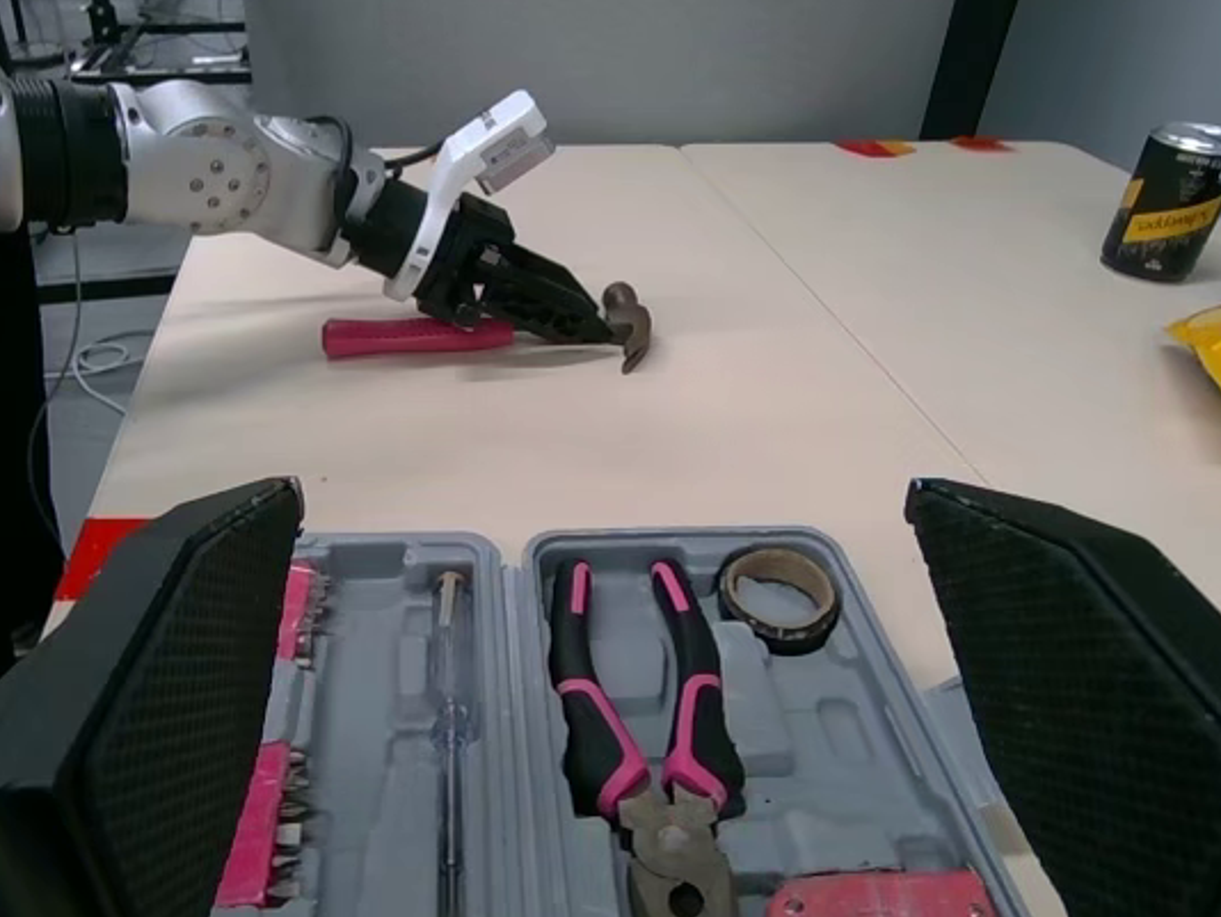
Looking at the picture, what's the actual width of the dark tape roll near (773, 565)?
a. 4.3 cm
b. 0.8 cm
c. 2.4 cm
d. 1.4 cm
a. 4.3 cm
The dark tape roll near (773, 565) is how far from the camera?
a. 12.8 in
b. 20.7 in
a. 12.8 in
